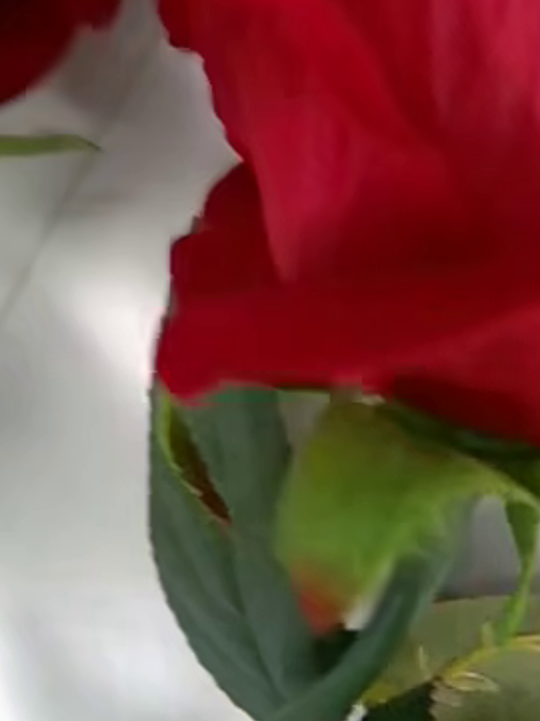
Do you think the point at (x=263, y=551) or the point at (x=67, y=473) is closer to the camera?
the point at (x=263, y=551)
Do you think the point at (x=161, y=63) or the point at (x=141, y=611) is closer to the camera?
the point at (x=161, y=63)
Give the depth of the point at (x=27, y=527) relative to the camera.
0.132 m
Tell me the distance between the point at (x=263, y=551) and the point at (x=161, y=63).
0.066 m
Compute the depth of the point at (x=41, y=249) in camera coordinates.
0.117 m
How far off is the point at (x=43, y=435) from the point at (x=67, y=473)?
0.007 m
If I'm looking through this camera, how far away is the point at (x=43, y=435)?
0.127 m
